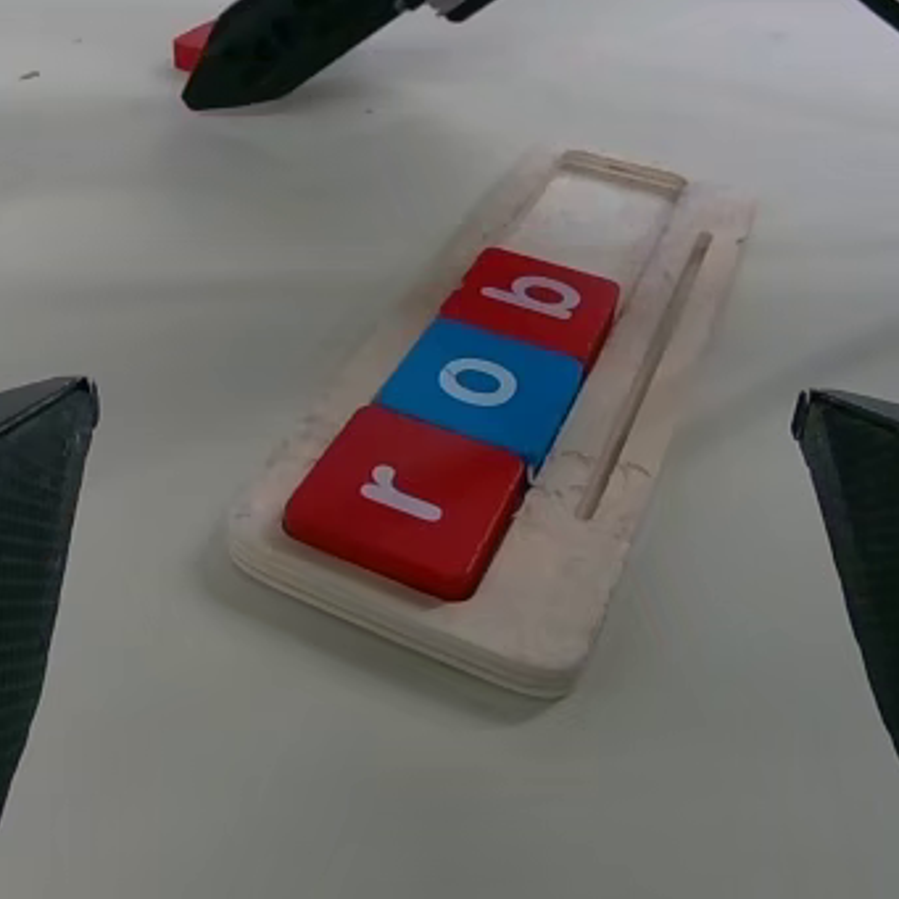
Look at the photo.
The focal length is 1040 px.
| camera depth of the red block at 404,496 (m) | 0.181 |
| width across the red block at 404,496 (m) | 0.035 |
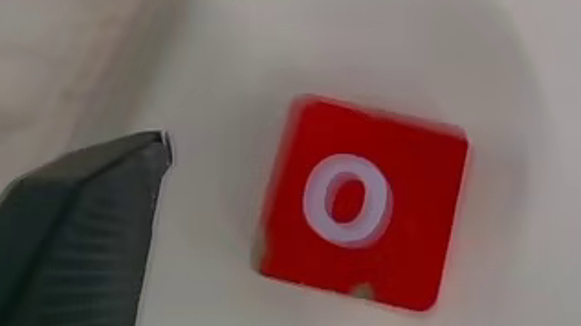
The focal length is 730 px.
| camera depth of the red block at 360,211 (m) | 0.129 |
